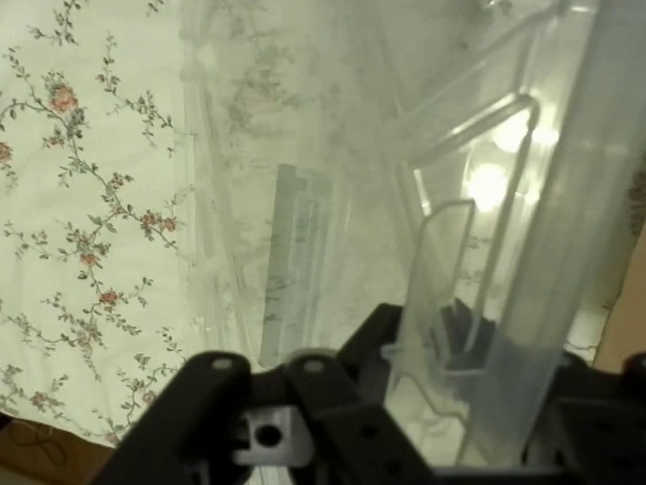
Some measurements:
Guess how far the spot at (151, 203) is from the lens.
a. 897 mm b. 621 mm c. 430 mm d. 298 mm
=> b
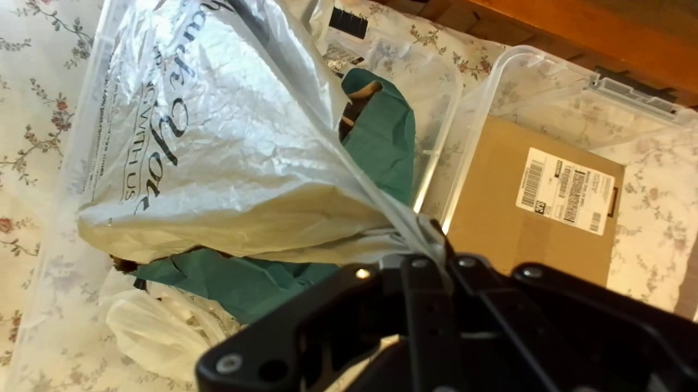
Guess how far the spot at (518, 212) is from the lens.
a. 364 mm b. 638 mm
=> b
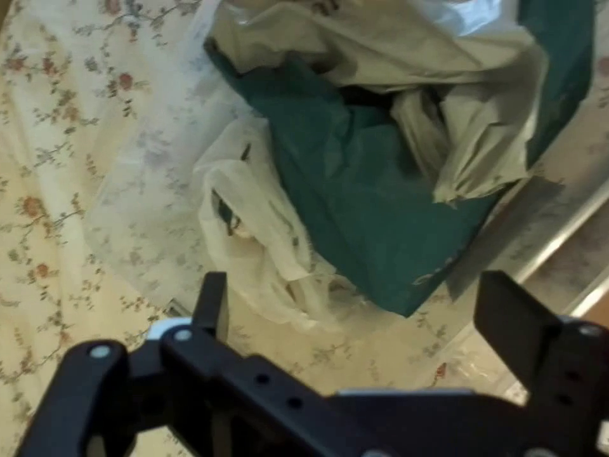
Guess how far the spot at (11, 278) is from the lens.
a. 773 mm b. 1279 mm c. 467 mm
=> a
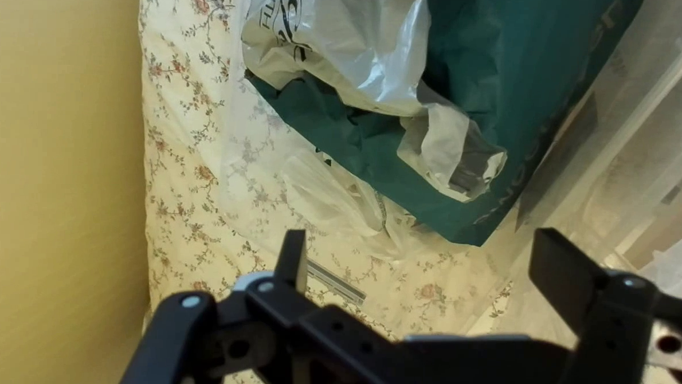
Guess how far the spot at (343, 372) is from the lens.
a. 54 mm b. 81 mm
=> b
